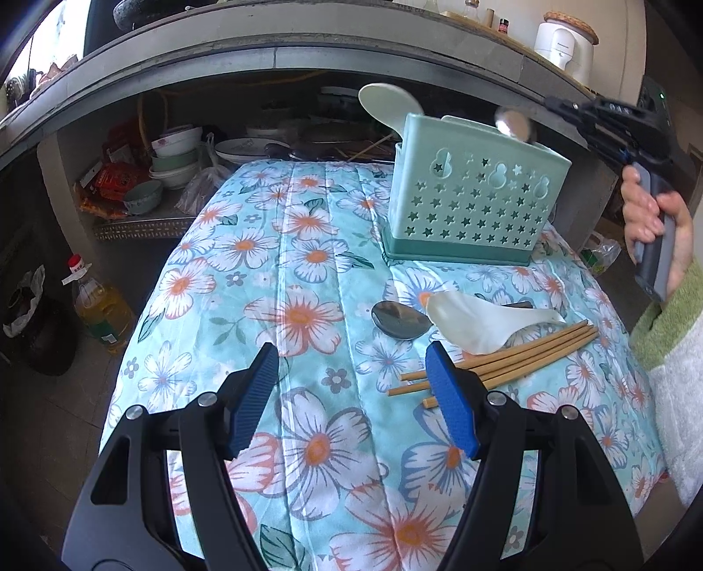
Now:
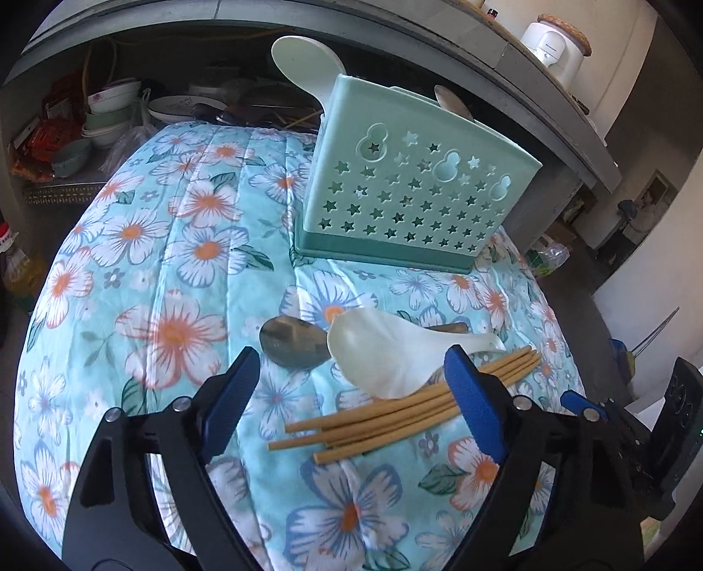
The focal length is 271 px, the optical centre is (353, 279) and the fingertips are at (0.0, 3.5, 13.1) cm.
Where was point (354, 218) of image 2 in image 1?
[432, 225]
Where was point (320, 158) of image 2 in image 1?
[403, 179]
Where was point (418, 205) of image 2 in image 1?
[480, 210]
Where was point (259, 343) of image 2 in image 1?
[372, 320]
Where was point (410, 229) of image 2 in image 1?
[476, 230]
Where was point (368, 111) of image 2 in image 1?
[435, 139]
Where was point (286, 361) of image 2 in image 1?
[397, 331]
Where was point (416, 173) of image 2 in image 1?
[476, 184]
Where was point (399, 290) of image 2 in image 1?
[474, 277]
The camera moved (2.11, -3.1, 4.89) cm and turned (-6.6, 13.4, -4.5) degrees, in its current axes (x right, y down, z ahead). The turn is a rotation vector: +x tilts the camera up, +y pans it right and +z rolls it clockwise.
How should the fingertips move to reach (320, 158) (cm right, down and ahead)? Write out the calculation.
Match in image 1: (403, 179)
Lens distortion: too large to triangulate
Estimated depth ≈ 16.4 cm
Right of the camera ≈ -2.1 cm
Down from the camera ≈ -7.9 cm
From the fingertips = (right, down, depth) - fingertips = (-2.1, -7.9, 16.4) - (0.0, 3.5, 13.1) = (-2.1, -11.4, 3.3) cm
If I closed now, would that point be between the fingertips? no
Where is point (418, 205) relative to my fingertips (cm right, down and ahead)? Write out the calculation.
Match in image 1: (480, 210)
Lens distortion: too large to triangulate
Estimated depth ≈ 20.1 cm
Right of the camera ≈ 5.0 cm
Down from the camera ≈ -5.7 cm
From the fingertips = (right, down, depth) - fingertips = (5.0, -5.7, 20.1) - (0.0, 3.5, 13.1) = (5.0, -9.2, 7.0) cm
If I closed now, would that point be between the fingertips? no
